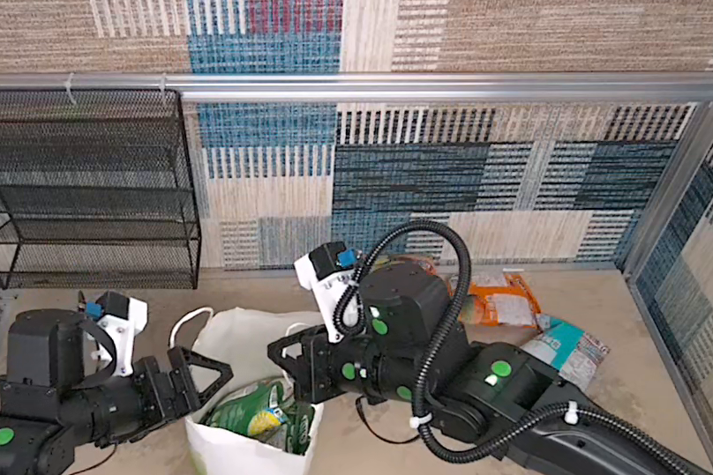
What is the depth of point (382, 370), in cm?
59.4
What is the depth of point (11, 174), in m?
1.107
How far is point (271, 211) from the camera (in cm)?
118.3
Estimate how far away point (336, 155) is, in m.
1.105
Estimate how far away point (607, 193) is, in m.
1.170
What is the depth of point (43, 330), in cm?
54.5
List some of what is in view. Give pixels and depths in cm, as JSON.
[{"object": "black wire mesh shelf", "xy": [70, 188], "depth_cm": 112.9}]
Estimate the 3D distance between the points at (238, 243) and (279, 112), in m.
0.274
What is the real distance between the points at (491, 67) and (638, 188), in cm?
38.6
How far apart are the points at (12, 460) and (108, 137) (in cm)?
68.9
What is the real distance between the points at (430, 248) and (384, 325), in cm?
75.9
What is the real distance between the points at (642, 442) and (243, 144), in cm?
78.4
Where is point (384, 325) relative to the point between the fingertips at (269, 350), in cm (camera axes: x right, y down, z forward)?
9.8, -2.3, -17.2
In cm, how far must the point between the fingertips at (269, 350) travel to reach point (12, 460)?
29.7
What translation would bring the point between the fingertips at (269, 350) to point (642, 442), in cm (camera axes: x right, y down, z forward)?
27.4, 6.2, -23.8
